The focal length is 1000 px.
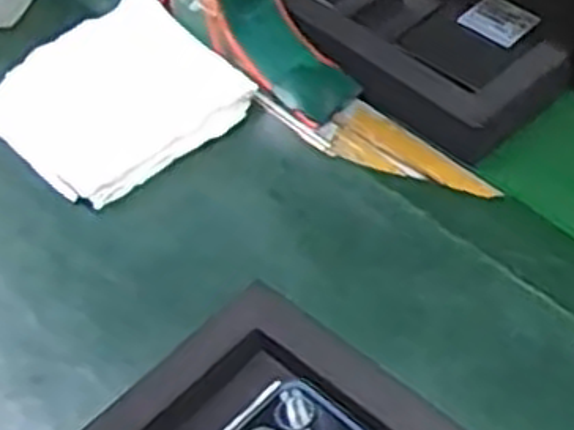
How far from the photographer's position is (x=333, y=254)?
53.1 centimetres

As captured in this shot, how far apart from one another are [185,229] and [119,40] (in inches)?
5.37

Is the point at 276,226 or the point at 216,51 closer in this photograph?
the point at 276,226

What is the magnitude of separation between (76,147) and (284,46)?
131 millimetres

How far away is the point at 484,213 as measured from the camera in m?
0.53

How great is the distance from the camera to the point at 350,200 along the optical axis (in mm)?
546

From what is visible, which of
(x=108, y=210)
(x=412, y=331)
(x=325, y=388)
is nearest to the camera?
(x=325, y=388)

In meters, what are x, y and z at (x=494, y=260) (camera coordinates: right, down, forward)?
(0.107, 0.024, 0.510)

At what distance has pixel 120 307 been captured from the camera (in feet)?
1.69

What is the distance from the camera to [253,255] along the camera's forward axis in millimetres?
535

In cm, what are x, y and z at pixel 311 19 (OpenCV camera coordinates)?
(1.5, -11.7, 60.7)

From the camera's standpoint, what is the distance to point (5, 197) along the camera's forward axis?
576 millimetres

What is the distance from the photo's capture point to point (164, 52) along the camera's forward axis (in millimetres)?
607

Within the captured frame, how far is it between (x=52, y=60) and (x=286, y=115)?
0.454 ft

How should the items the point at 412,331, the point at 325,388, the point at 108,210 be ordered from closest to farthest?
the point at 325,388 → the point at 412,331 → the point at 108,210

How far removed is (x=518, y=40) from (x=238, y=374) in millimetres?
281

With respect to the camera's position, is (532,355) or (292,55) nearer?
(532,355)

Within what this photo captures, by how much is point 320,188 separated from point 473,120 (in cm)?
9.3

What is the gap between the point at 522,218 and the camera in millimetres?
529

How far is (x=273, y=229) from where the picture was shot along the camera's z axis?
0.54 meters

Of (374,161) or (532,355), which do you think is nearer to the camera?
(532,355)

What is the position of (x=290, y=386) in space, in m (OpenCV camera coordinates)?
(0.002, 0.077, 0.450)

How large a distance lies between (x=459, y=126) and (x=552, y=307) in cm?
12.8
